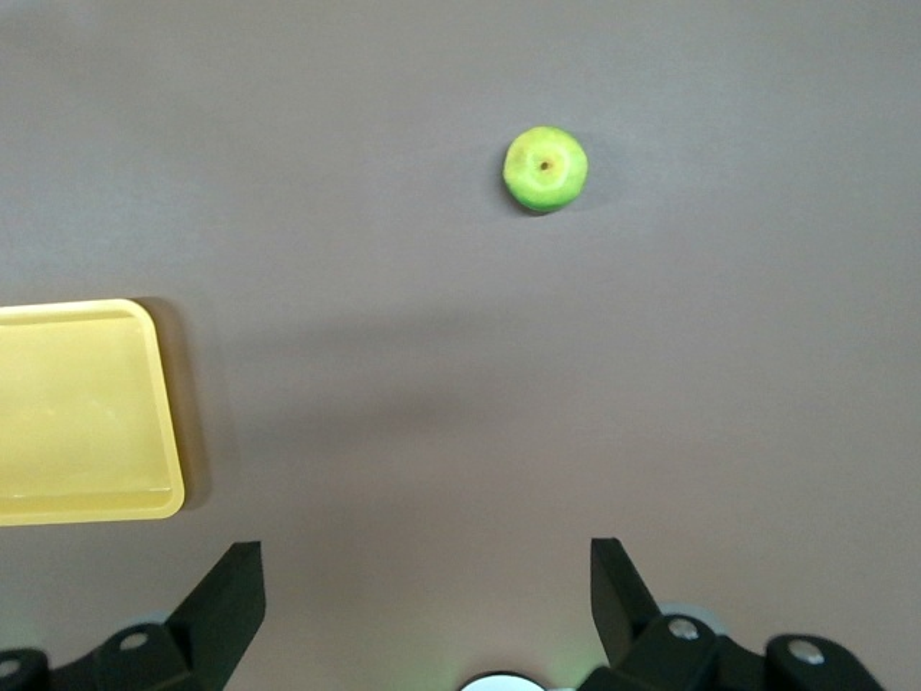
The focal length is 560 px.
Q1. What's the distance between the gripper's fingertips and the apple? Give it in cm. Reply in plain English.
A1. The straight-line distance between the gripper tips and the apple is 43.3 cm.

